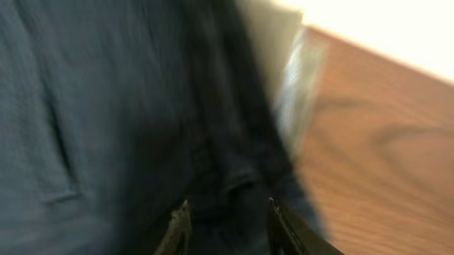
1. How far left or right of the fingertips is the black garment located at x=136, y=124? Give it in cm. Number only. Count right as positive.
-7.2
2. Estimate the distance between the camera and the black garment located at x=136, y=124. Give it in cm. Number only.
18.1
